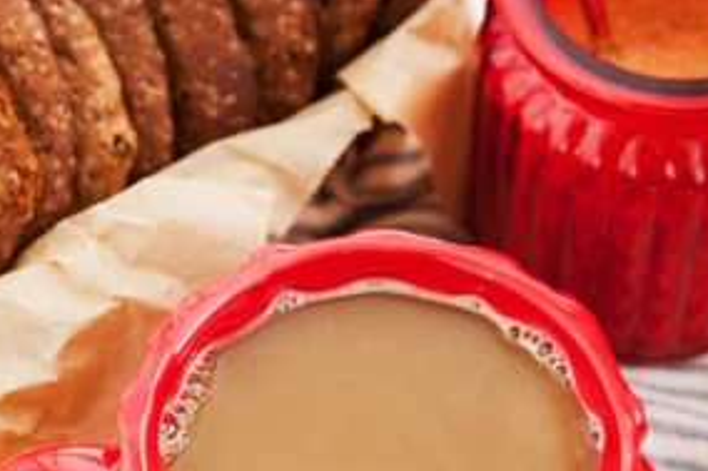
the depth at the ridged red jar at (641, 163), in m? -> It's about 0.622 m away.
